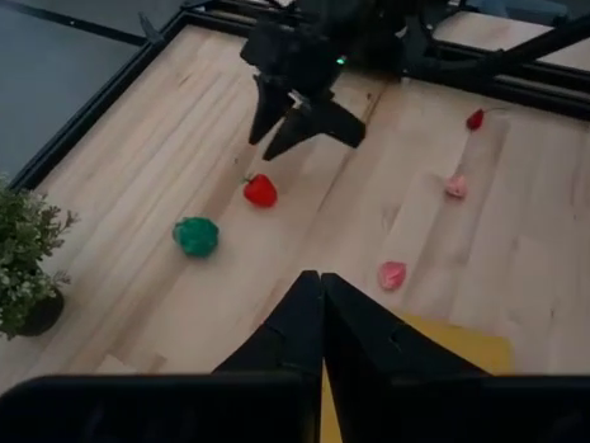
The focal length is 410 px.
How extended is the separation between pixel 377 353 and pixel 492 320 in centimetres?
43.0

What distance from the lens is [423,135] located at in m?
0.57

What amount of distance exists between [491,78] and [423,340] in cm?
63.0

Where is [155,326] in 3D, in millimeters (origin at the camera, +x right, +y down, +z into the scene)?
(-159, 119, 459)

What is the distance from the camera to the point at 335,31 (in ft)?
1.35

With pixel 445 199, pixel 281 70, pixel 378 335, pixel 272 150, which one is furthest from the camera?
pixel 445 199

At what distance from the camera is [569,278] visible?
1.504 feet

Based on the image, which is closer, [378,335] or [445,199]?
[378,335]

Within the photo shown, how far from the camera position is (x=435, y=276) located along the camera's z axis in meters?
0.47

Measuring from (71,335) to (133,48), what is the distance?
2.03 metres

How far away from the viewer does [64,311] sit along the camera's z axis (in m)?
0.47

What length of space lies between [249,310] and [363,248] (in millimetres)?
152

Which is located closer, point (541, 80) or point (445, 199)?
point (445, 199)

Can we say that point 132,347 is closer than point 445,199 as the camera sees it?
Yes

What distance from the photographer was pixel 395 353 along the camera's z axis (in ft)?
0.21

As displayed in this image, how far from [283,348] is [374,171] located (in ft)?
1.65

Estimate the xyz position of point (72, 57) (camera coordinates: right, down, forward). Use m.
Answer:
(-1.176, -0.866, 2.121)

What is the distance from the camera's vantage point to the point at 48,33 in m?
2.24

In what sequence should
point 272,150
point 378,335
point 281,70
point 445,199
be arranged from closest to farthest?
point 378,335, point 281,70, point 272,150, point 445,199

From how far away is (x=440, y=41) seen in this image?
649 mm

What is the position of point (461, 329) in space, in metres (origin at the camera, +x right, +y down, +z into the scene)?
(0.162, 0.106, 0.406)

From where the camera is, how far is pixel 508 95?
59.3cm

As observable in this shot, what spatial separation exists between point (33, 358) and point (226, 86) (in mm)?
460
